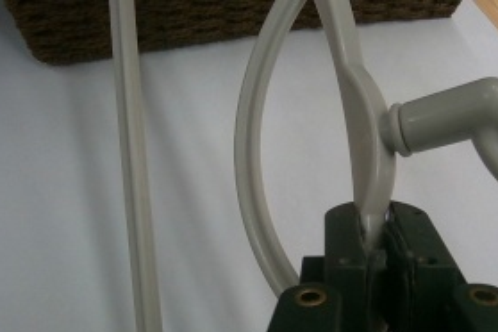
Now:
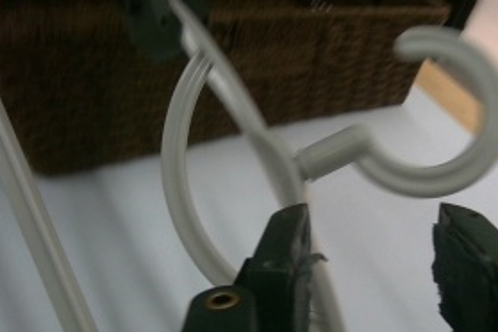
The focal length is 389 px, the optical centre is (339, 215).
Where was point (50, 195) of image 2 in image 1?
[53, 83]
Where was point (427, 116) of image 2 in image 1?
[478, 34]
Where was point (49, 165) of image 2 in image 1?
[48, 45]
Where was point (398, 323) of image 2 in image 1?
hidden
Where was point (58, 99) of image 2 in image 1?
out of view
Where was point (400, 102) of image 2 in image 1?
[448, 14]
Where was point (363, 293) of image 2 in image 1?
hidden
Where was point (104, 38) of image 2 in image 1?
out of view
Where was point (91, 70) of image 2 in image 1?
out of view
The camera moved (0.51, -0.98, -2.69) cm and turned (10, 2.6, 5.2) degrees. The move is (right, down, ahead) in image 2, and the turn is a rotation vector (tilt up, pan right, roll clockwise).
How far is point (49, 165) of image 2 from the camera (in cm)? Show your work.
In image 1: (48, 45)
Lens distortion: small
Corrected for the turn = (48, 45) rotated by (-10, -2.6, -5.2) degrees = (25, 143)
Parallax in x = 25 - 49 = -24 px
Pixels from centre = 25 - 339 = -314 px
Depth = (focal length * move right - pixels from centre * move ahead) / parallax = (389 * 0.51 - (-314) * (-2.69)) / (-24) = (198.39 - 844.66) / (-24) = -646.27 / (-24) = 26.9 cm
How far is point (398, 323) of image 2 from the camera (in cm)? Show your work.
In image 1: hidden, so can't triangulate
Estimated depth ≈ 28.8 cm
